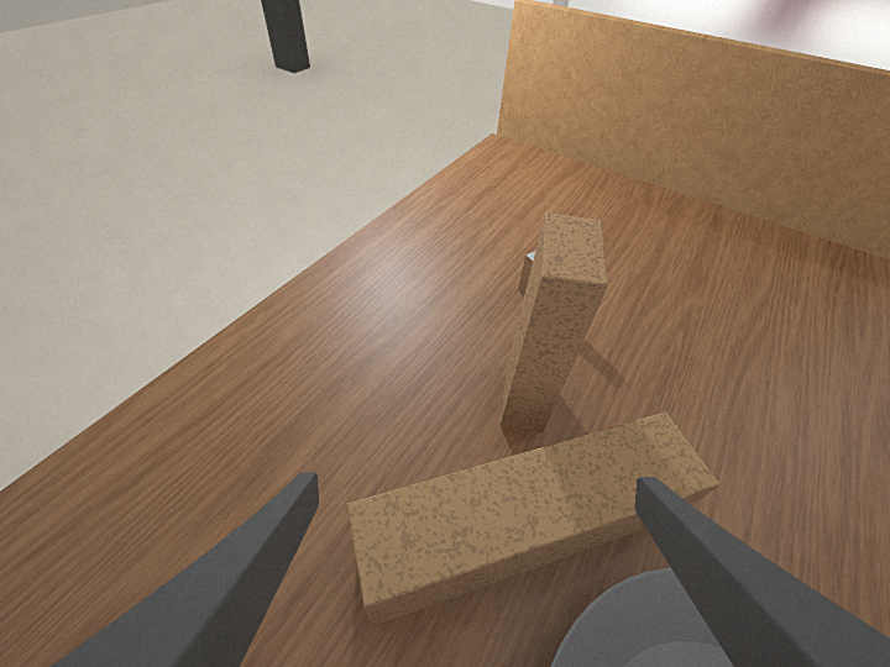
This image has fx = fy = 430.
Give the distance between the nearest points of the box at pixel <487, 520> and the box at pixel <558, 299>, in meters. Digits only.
0.030
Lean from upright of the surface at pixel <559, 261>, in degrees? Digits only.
90
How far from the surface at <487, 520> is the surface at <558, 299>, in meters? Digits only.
0.115
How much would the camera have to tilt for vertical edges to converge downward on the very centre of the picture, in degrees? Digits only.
41
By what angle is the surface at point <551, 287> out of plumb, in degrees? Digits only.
0
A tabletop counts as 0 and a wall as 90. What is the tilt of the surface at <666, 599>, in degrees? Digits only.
39
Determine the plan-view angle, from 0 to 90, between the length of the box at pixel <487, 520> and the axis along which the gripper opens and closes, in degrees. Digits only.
19
